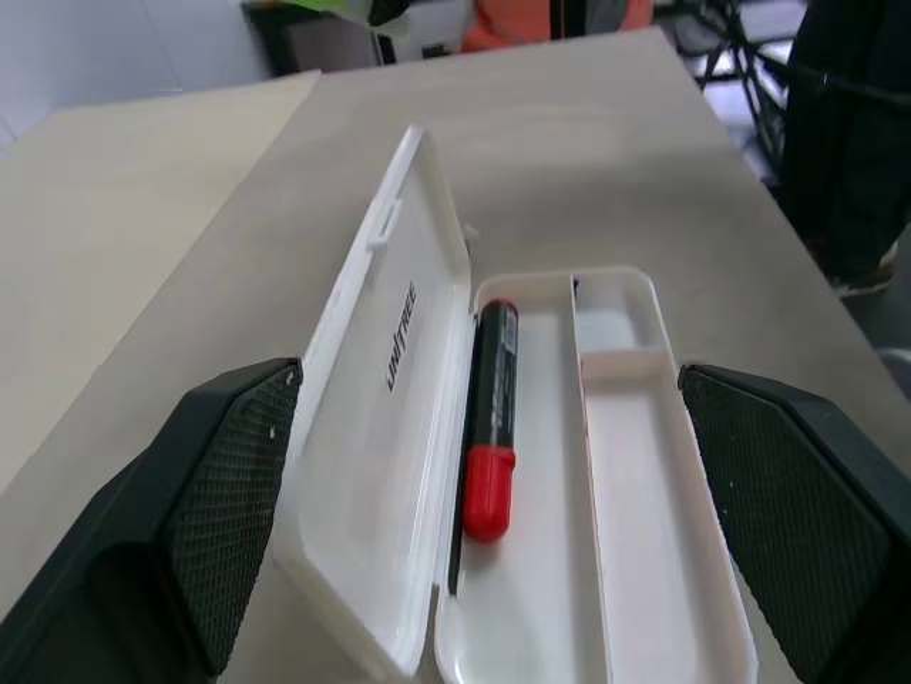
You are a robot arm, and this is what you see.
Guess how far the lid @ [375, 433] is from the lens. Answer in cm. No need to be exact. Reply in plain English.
Seen from the camera, the lid @ [375, 433] lies at a depth of 16 centimetres.
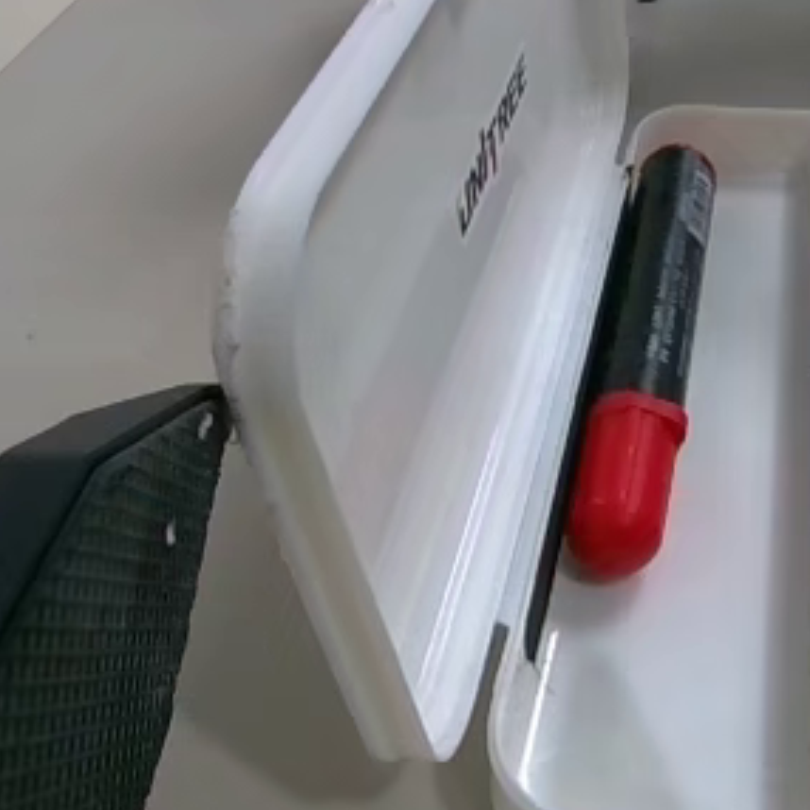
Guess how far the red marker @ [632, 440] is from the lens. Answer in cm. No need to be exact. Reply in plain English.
Seen from the camera, the red marker @ [632, 440] lies at a depth of 19 centimetres.
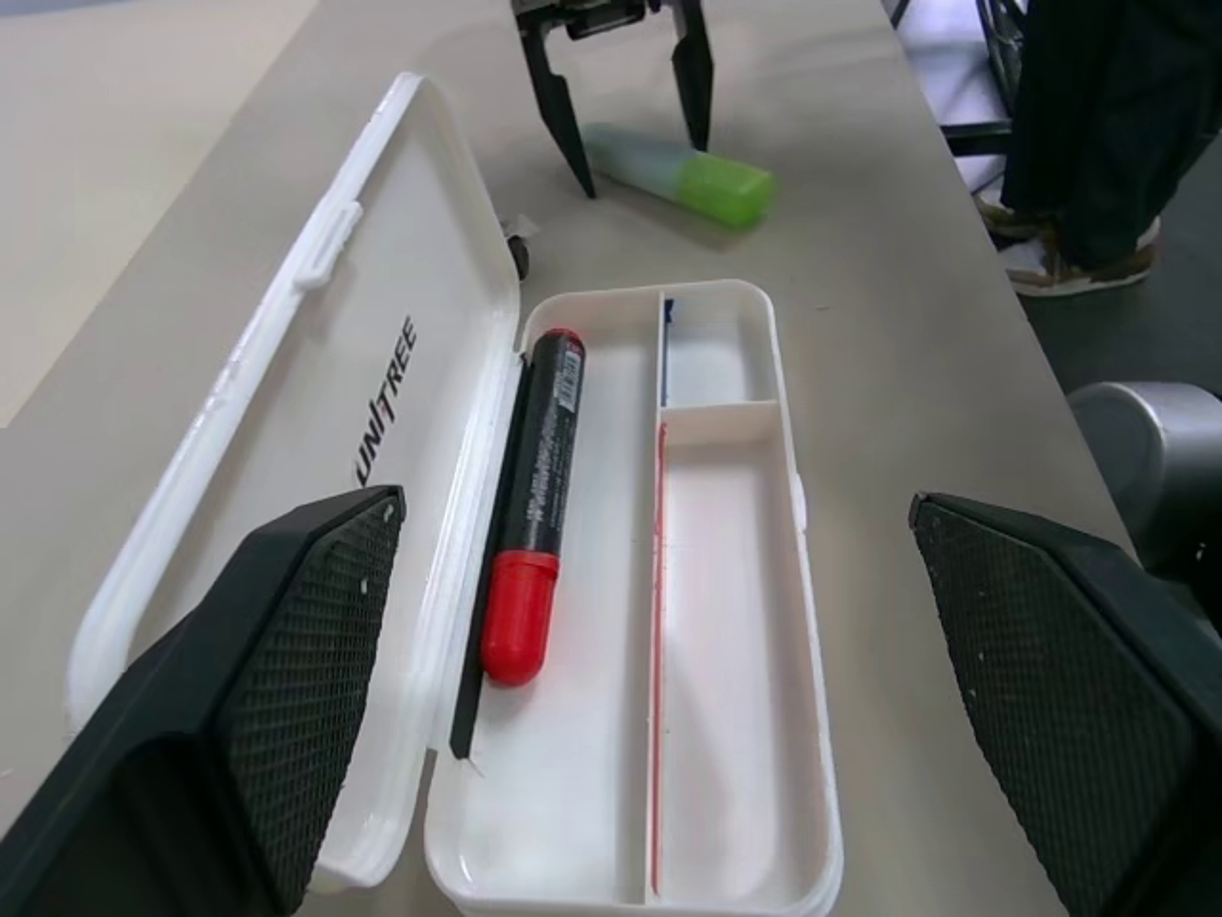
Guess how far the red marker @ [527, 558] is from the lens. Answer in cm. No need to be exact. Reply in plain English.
Seen from the camera, the red marker @ [527, 558] lies at a depth of 19 centimetres.
